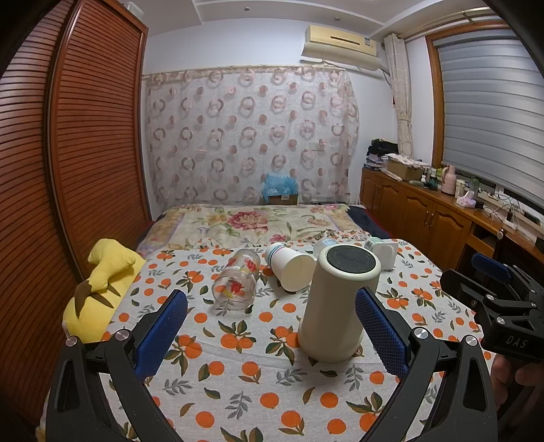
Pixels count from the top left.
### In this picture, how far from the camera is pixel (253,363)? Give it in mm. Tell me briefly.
The z-distance from the camera to pixel (253,363) is 225 millimetres.

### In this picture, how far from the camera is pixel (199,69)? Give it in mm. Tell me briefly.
The z-distance from the camera to pixel (199,69) is 1606 millimetres.

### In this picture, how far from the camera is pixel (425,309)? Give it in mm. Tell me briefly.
The z-distance from the camera to pixel (425,309) is 281 millimetres.

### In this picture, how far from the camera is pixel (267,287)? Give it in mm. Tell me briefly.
The z-distance from the camera to pixel (267,287) is 363 millimetres.

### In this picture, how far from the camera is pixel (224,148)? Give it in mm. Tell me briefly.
The z-distance from the camera to pixel (224,148) is 2016 millimetres.

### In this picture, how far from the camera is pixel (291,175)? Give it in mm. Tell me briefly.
The z-distance from the camera to pixel (291,175) is 2214 millimetres.

